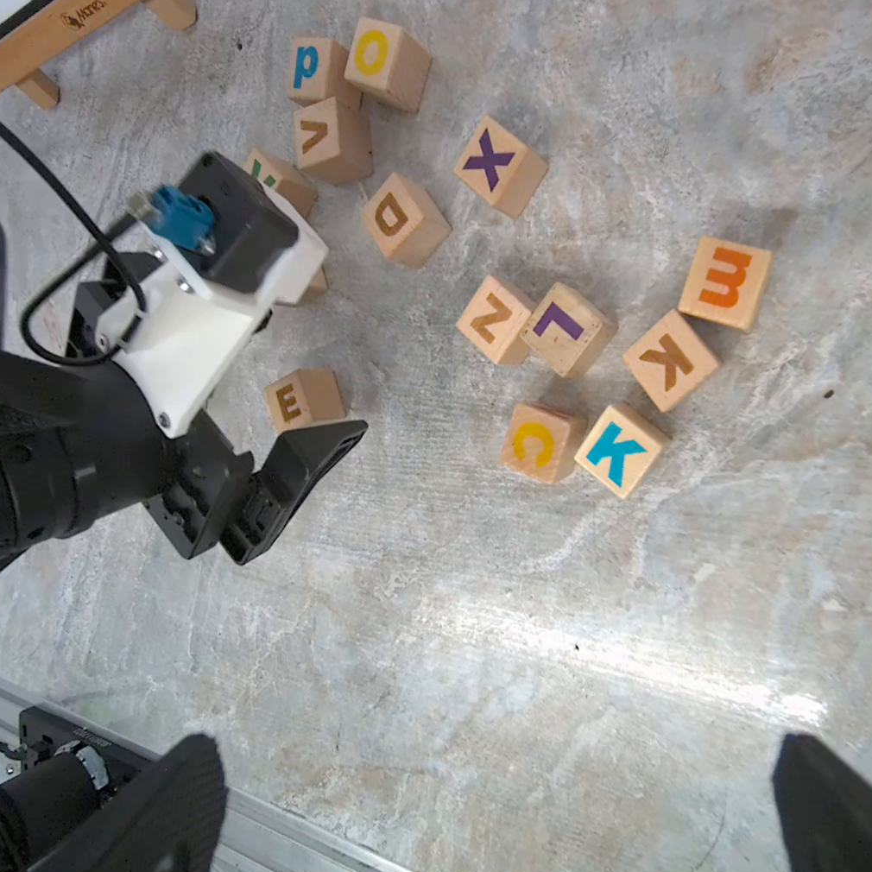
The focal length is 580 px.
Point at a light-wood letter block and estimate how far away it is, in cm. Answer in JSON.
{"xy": [623, 446], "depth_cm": 25.8}
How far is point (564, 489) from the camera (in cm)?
30.3
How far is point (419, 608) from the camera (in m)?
0.346
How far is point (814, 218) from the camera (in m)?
0.247
